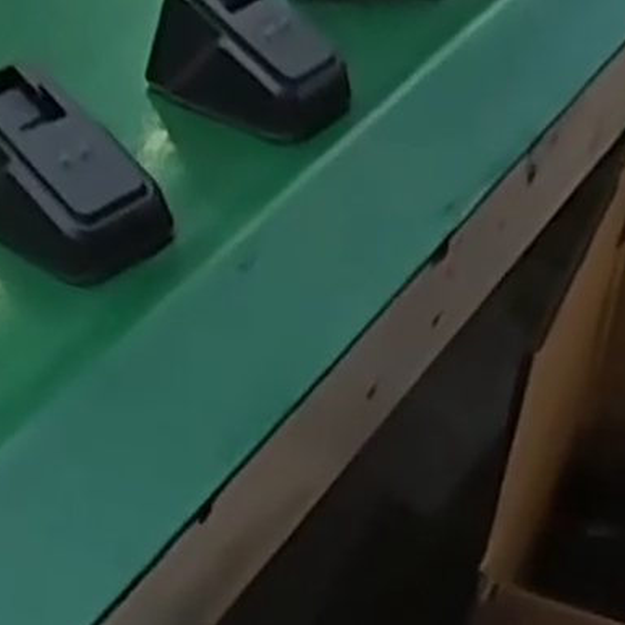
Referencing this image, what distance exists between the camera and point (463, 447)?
3.898ft

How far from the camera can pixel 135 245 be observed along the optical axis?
0.376 metres

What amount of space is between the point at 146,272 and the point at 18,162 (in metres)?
0.049

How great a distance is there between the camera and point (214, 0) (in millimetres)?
427

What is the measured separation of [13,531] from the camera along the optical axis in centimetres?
29.5

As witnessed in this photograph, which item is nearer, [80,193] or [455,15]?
[80,193]

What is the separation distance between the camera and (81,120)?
378 mm

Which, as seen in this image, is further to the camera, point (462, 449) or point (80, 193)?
point (462, 449)

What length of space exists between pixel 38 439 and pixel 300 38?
0.182 m

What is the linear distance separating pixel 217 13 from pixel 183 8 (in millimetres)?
13

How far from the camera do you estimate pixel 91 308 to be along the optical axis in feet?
1.203

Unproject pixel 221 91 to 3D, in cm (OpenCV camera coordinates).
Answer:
(-3.2, -7.7, 43.2)

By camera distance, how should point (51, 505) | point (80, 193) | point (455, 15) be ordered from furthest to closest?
point (455, 15) > point (80, 193) > point (51, 505)

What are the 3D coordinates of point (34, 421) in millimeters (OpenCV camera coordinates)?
(-72, 29, 315)

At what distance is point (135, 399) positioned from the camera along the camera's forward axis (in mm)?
338

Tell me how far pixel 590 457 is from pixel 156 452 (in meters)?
0.702

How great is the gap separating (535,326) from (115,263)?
0.758 m

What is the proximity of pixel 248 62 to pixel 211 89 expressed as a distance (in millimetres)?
20

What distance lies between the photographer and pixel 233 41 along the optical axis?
425mm

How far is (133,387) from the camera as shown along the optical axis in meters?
0.340

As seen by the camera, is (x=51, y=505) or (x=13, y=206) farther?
(x=13, y=206)

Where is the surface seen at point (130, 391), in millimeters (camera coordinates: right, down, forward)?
(-51, 22, 339)

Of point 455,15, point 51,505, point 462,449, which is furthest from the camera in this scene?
point 462,449
